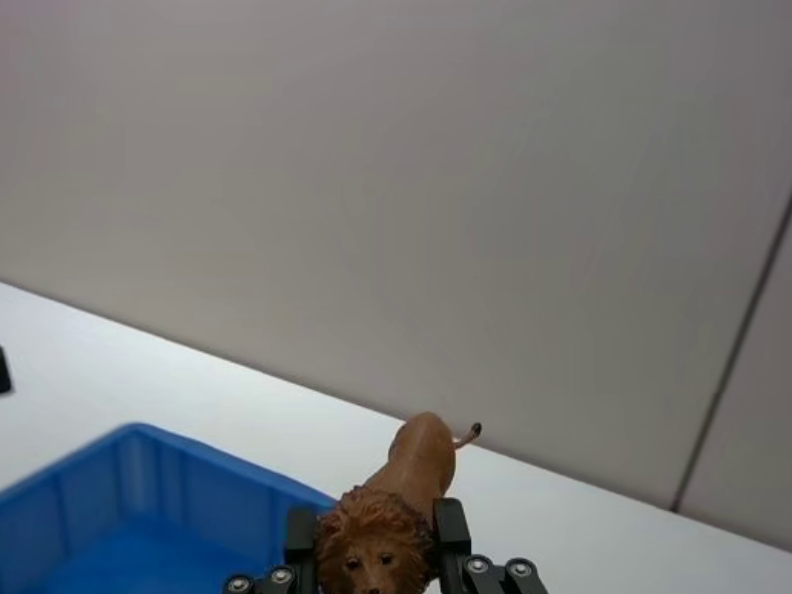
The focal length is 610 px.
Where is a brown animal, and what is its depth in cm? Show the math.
Pixel: (376, 556)
Edges: (335, 508), (432, 537)
Size in pixels = √((432 − 335)² + (537 − 508)²) = 101 px
Real size ≈ 2.6 cm
Depth = focal length × real size ÷ size in pixels = 610 × 2.6 ÷ 101 = 15.7 cm
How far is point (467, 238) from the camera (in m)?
0.516
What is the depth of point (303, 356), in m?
0.643
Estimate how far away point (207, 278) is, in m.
0.665
